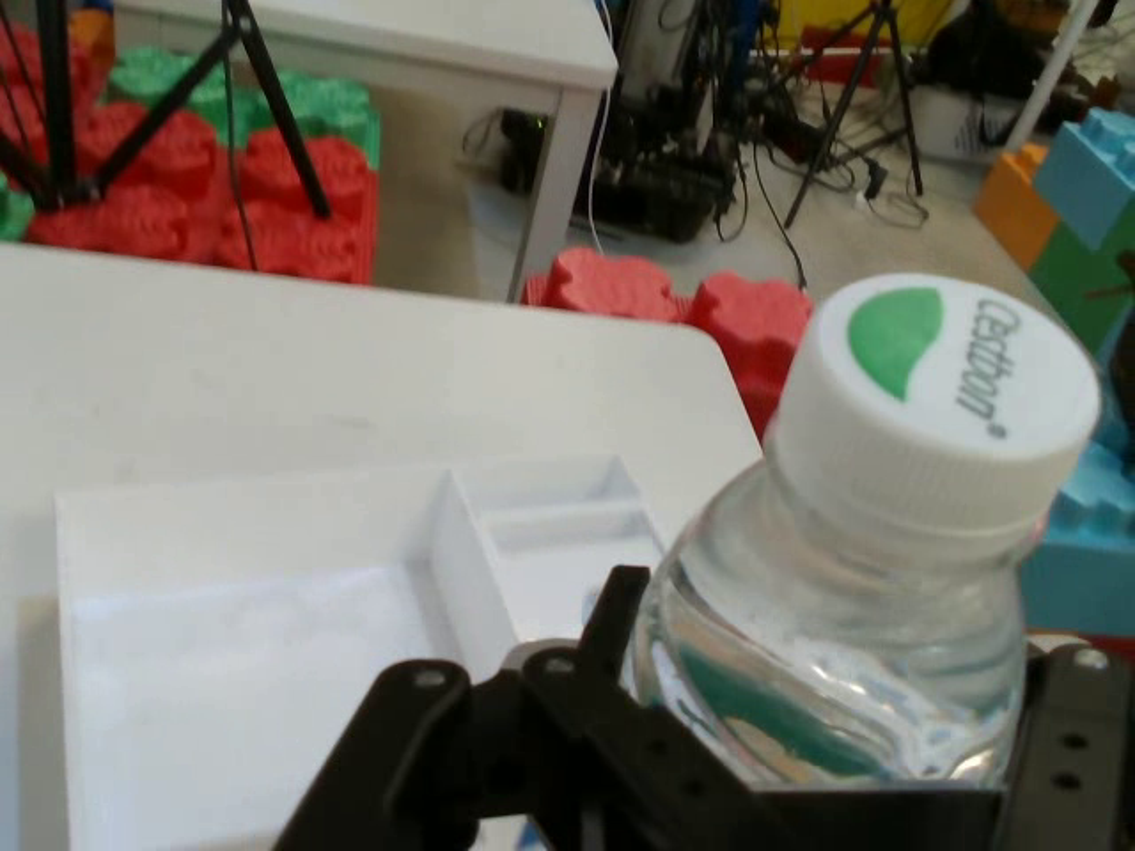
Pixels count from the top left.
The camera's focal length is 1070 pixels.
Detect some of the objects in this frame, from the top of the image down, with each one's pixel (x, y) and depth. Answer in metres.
- green toy block: [140, 75]; 1.130 m
- red toy block: [87, 80]; 1.166 m
- green toy block: [336, 107]; 1.162 m
- red toy block: [22, 112]; 1.011 m
- blue toy block: [1088, 172]; 2.233 m
- red toy block: [266, 172]; 1.031 m
- black tripod: [57, 185]; 0.904 m
- orange toy block: [1008, 204]; 2.521 m
- green toy block: [16, 210]; 0.950 m
- red toy block: [339, 249]; 0.967 m
- red toy block: [586, 281]; 1.006 m
- green toy block: [1089, 289]; 2.263 m
- red toy block: [759, 327]; 1.020 m
- blue toy block: [1080, 577]; 1.260 m
- white plastic tray: [219, 640]; 0.556 m

